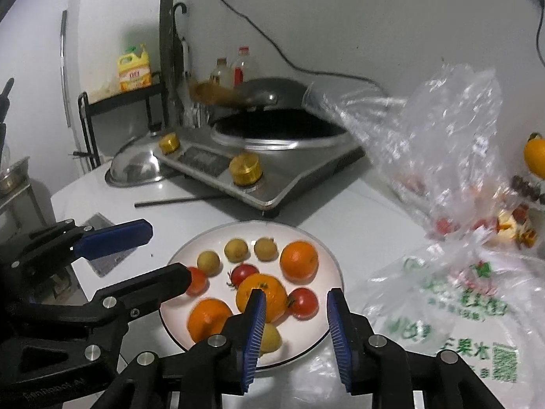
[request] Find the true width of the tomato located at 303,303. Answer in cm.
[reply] The real width of the tomato located at 303,303 is roughly 2.5 cm.
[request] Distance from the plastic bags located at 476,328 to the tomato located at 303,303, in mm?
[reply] Straight-line distance, the tomato located at 303,303 to the plastic bags located at 476,328: 202 mm.
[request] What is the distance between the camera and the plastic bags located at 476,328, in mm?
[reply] The plastic bags located at 476,328 lies at roughly 199 mm from the camera.
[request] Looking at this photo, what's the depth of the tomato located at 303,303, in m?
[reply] The range from the camera to the tomato located at 303,303 is 0.203 m.
